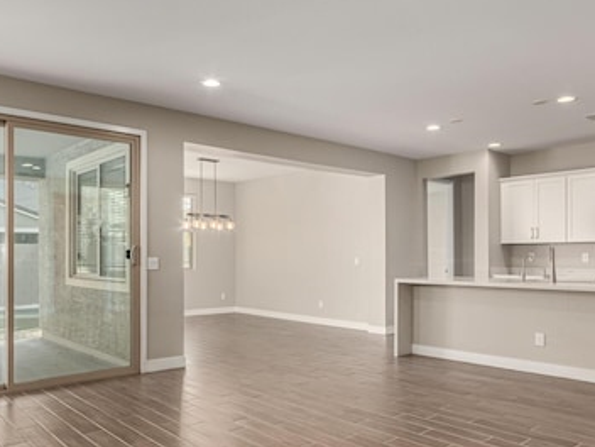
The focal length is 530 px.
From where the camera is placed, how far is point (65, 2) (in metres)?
3.17

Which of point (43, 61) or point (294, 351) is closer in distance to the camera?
point (43, 61)

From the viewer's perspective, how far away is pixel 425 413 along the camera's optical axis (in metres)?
4.05

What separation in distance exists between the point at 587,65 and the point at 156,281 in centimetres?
425

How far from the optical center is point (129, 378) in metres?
4.96

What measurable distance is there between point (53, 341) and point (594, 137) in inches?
276

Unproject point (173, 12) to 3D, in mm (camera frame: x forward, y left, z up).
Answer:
(3356, 798, 1334)

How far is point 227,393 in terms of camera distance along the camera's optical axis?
177 inches

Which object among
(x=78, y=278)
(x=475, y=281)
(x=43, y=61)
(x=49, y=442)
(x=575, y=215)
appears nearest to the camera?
(x=49, y=442)

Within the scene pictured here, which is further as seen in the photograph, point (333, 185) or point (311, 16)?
point (333, 185)

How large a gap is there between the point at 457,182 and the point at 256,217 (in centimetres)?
408

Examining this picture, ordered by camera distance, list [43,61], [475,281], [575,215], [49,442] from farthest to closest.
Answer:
1. [575,215]
2. [475,281]
3. [43,61]
4. [49,442]

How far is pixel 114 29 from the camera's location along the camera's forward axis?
357 cm

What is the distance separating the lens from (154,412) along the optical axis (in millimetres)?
3900

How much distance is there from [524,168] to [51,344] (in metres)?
6.99

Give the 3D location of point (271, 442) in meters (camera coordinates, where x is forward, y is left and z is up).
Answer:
(3.33, 0.17, -1.39)

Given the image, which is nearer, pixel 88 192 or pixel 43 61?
pixel 43 61

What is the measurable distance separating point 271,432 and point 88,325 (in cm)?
230

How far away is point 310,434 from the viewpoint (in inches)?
138

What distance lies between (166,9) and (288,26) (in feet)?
2.69

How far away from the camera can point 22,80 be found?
14.8ft

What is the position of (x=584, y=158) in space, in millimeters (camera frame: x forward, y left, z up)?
(7727, -3884, 878)

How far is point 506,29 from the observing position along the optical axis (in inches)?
149
